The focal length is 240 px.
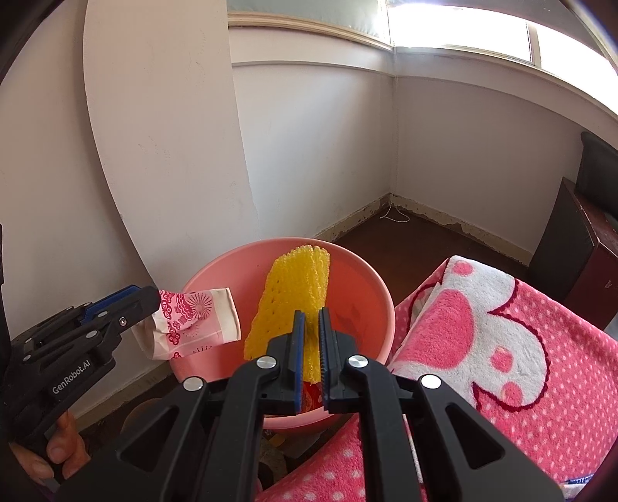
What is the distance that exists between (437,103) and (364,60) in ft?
1.385

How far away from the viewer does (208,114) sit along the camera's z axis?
1.153ft

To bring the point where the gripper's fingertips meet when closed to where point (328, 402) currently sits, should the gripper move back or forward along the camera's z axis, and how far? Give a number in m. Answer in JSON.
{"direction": "back", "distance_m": 0.063}

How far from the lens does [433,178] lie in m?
1.142

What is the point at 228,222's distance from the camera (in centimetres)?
49.2

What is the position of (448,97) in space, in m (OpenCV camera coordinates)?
(0.666, -0.756, 0.819)

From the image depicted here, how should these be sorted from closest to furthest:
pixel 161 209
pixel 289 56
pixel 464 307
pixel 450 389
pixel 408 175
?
1. pixel 450 389
2. pixel 464 307
3. pixel 161 209
4. pixel 289 56
5. pixel 408 175

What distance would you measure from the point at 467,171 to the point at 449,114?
0.301m

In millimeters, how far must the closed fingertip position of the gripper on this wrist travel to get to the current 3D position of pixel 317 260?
36

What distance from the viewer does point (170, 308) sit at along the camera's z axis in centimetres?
15.5

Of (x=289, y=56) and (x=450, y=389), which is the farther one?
(x=289, y=56)

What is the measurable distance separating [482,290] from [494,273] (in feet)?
0.141

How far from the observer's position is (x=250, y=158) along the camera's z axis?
709 mm

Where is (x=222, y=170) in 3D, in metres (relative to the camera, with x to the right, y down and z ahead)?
(-0.173, -0.166, 0.427)

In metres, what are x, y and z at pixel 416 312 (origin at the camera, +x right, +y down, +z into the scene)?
(0.164, 0.089, 0.335)

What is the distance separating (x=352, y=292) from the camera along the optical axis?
28.5cm

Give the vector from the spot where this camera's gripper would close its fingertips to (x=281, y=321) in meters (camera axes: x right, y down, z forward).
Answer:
(-0.018, 0.003, 0.005)

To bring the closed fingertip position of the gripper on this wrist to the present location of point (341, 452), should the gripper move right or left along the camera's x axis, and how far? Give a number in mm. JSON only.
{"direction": "right", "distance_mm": 22}

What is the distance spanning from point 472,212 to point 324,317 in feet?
4.322

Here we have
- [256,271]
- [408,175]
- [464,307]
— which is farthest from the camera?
[408,175]

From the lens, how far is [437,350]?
0.186 meters

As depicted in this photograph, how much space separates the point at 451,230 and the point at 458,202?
17.3 cm

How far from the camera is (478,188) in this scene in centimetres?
96.5

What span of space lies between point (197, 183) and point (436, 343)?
0.450 metres

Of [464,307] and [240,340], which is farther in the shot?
[240,340]

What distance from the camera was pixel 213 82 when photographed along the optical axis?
32.4 cm

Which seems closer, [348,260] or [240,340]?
[348,260]
